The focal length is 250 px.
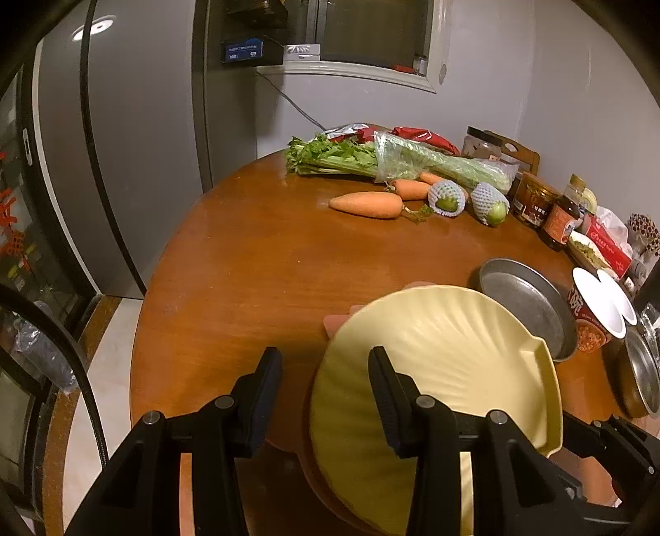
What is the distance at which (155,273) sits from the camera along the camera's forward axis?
0.205 m

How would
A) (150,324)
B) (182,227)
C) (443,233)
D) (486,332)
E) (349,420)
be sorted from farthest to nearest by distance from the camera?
(443,233)
(182,227)
(150,324)
(486,332)
(349,420)

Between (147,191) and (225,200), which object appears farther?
(147,191)

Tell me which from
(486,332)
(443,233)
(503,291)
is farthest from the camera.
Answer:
(443,233)

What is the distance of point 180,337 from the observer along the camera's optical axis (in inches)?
6.39

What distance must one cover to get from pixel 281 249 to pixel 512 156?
141.3cm

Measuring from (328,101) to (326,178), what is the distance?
98.6 cm

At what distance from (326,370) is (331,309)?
7.8cm

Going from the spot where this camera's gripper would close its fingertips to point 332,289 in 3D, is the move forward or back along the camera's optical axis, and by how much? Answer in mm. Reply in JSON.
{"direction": "forward", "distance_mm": 80}

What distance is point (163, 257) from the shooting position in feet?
0.729

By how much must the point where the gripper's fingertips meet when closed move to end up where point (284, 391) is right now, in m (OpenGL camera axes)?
(-0.026, -0.029, -0.014)

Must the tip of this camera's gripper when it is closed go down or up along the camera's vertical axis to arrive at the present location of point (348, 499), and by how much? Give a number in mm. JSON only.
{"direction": "down", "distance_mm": 52}

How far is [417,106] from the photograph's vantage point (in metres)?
1.013

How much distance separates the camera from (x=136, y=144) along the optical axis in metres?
0.533

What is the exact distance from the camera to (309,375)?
0.154 m

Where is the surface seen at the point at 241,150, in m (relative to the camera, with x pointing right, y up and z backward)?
(-0.384, 0.611, -0.957)

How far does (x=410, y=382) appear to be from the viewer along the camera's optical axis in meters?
0.087

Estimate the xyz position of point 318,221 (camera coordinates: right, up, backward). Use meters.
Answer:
(-0.010, 0.078, -0.287)

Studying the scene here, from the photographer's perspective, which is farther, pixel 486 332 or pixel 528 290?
pixel 528 290

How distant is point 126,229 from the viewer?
76.4 cm

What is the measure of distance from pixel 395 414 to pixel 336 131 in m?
0.497

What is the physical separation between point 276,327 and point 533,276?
28.8 centimetres

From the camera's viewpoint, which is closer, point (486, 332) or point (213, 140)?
point (486, 332)

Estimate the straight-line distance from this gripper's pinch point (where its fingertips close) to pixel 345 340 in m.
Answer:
0.012

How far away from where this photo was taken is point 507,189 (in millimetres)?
358

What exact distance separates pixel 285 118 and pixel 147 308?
1260mm

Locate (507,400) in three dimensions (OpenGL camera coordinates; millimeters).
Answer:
(112, -70, -116)
